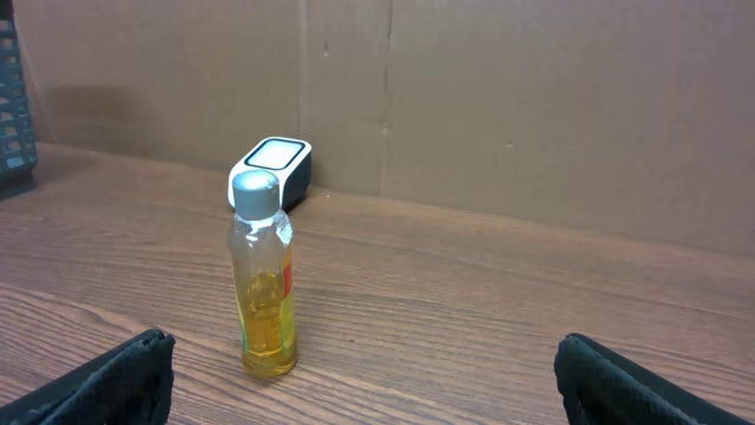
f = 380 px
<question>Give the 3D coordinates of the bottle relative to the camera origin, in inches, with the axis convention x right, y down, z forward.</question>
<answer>(-3.1, 0.7, 10.4)</answer>
